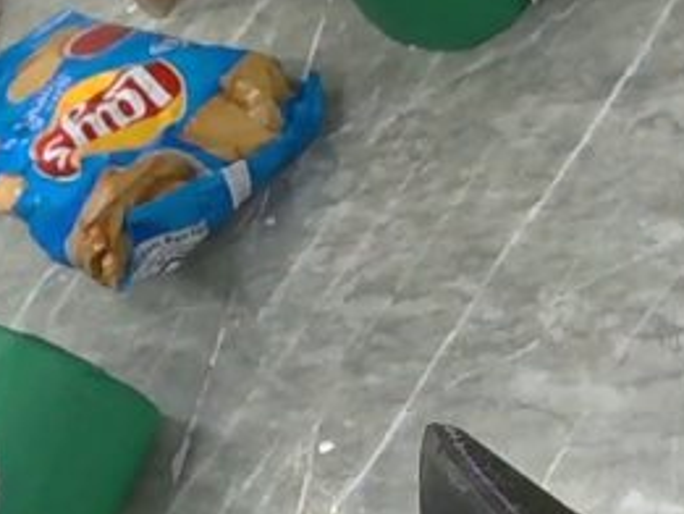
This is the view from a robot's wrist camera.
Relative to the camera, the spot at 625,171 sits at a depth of 47 centimeters.
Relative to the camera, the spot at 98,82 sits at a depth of 63 centimeters.
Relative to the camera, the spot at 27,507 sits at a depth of 46 centimeters.
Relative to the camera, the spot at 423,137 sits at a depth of 54 centimeters.
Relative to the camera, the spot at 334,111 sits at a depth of 59 centimeters.
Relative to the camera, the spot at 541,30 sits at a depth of 54 centimeters.
